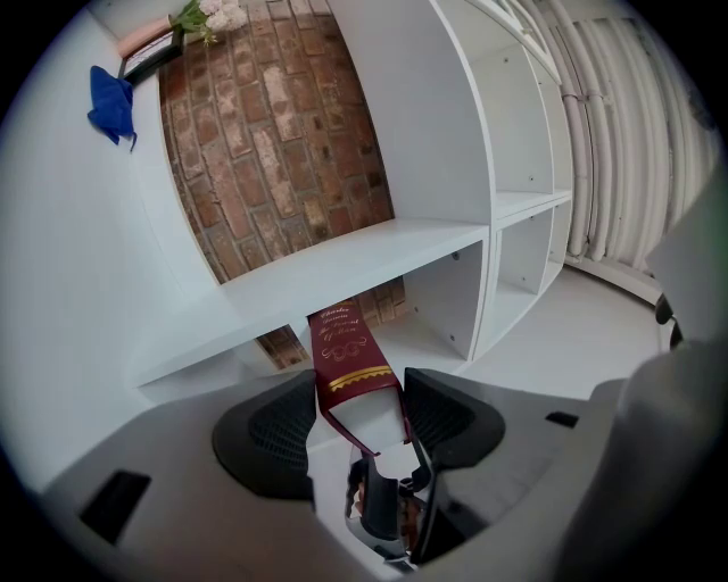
> the depth at point (x=214, y=313) in m? Roughly is fine.
0.17
> So is point (x=294, y=142) further from the camera than 0.13 m, would you say?
Yes.
> Point (x=367, y=280) and point (x=337, y=289): distance in m? Roughly is fine.
0.03
> Tell me how far into the scene point (x=232, y=325) sits, measured from the camera. (Unit: m) Roughly is fine.
0.13
